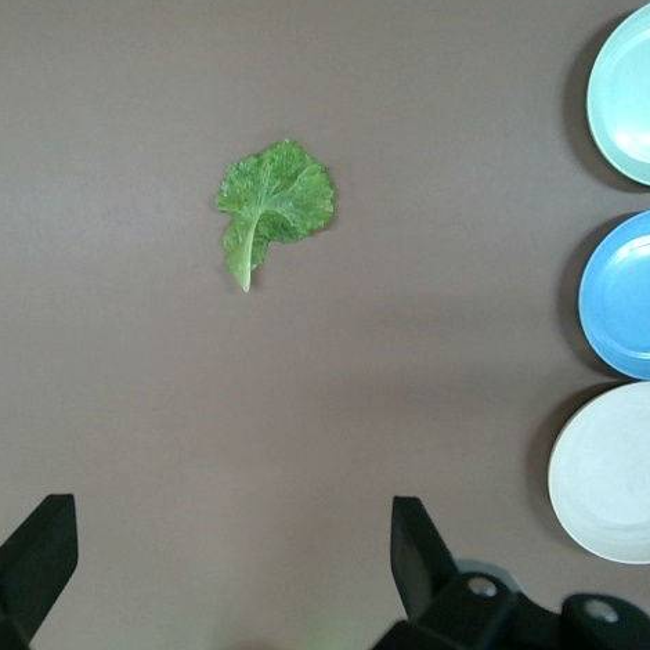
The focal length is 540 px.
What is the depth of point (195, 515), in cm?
67.2
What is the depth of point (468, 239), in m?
0.620
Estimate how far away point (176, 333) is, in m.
0.642
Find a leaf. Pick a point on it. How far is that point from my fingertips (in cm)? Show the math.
Where the fingertips would meet: pixel (233, 526), depth: about 16.4 cm
Leaf: pixel (277, 192), depth: about 60.0 cm
Ahead = object depth - fingertip depth = 60.0 - 16.4 = 43.6 cm
Right of the fingertips: about 2.2 cm
Down from the fingertips: about -20.9 cm
Distance = sqrt(ahead^2 + right^2 + down^2) = sqrt(43.6^2 + 2.2^2 + (-20.9)^2) = 48.4 cm
